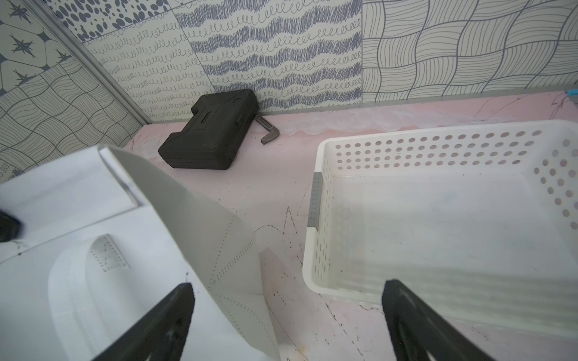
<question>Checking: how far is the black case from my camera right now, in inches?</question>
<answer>18.9 in</answer>
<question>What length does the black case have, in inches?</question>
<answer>10.0 in</answer>
